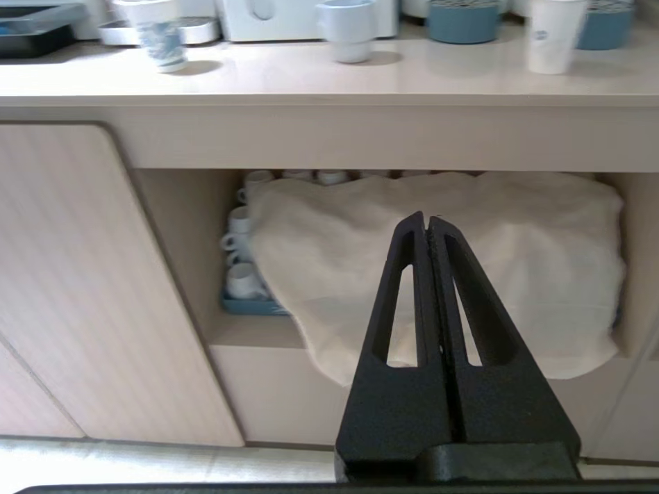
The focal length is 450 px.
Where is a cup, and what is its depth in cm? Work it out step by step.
Position in the image: (348, 20)
Endpoints: (321, 31), (376, 29)
Size in the image = √((376 − 321)² + (31 − 29)²) = 55 px
Actual size ≈ 7.6 cm
Depth = focal length × actual size / size in the image = 450 × 7.6 / 55 = 62.2 cm
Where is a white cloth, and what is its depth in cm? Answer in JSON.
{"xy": [536, 218], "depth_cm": 80.9}
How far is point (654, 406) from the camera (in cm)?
89.9
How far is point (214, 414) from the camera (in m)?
1.00
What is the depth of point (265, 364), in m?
0.90
